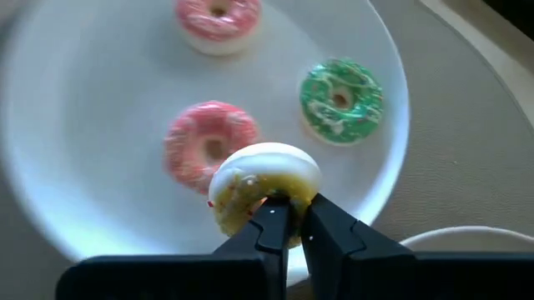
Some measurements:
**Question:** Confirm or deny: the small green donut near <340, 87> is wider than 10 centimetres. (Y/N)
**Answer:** N.

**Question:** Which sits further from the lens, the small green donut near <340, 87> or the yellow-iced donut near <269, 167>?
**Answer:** The small green donut.

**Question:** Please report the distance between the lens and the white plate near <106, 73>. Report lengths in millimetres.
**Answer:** 136 millimetres.

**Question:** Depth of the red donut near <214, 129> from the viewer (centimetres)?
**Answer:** 11.8 centimetres.

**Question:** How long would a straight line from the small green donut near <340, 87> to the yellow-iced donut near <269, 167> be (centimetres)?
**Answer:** 6.5 centimetres.

